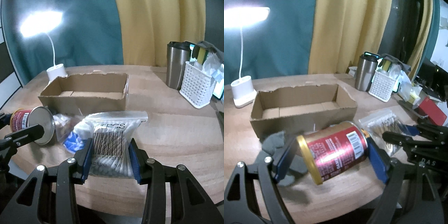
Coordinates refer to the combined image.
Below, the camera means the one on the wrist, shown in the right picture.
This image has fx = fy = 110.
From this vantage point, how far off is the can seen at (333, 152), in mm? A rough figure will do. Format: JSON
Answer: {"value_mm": 82}
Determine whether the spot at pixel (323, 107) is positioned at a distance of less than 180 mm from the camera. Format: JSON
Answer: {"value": false}
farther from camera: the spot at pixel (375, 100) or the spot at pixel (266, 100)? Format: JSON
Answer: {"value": "spot at pixel (375, 100)"}
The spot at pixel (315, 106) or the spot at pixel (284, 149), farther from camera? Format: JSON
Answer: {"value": "spot at pixel (315, 106)"}
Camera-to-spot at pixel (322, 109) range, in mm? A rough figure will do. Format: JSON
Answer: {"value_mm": 324}
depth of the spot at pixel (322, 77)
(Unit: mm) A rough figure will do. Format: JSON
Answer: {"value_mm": 536}
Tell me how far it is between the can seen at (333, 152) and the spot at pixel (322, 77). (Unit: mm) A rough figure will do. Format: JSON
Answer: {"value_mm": 509}
